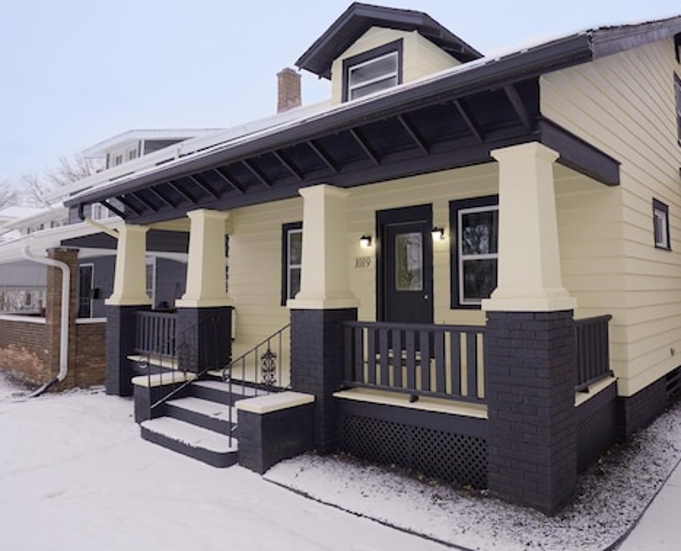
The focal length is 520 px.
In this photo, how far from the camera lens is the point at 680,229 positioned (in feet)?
29.7

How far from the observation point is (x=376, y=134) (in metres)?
5.69

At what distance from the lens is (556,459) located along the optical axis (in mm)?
4441

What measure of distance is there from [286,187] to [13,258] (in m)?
8.85

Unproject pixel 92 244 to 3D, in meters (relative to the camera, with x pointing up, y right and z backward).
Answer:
(0.69, -5.35, -11.51)

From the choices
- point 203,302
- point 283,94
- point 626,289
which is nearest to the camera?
point 626,289

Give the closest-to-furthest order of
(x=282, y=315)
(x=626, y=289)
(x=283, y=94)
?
1. (x=626, y=289)
2. (x=282, y=315)
3. (x=283, y=94)

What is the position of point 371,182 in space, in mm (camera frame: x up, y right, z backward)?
(1070, 355, -5986)

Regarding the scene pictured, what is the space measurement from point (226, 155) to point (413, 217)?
2.78m

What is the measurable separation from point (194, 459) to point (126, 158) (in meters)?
13.1

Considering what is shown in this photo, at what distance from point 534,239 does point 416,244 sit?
3337 millimetres

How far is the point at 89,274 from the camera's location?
1700 cm

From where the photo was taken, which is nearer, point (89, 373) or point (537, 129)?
point (537, 129)

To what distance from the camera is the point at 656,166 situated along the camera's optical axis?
7728mm

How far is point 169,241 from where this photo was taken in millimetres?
12411

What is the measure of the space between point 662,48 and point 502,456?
7.47 meters

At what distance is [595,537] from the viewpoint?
4.11m

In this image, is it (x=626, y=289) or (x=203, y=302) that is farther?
(x=203, y=302)

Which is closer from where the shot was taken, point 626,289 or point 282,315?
point 626,289

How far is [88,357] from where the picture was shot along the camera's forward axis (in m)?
11.0

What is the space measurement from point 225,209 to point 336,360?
3241mm

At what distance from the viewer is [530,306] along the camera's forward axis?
4.44 m

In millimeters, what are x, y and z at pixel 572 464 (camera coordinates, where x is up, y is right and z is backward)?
(-1706, 2102, -4746)
